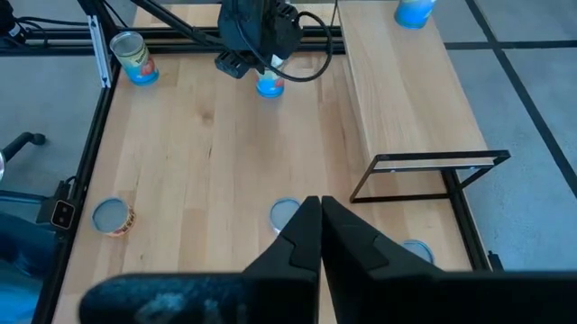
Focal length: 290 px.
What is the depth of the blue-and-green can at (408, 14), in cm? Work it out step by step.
Real size ≈ 6.5 cm
Edge pixels: (395, 14), (429, 14)
Size in the image = 429 - 395 = 34 px
Distance from the camera = focal length · real size / size in the image = 290 · 6.5 / 34 = 55.4 cm
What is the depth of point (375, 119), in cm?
48.5
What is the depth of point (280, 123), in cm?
65.3
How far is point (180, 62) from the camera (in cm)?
72.6
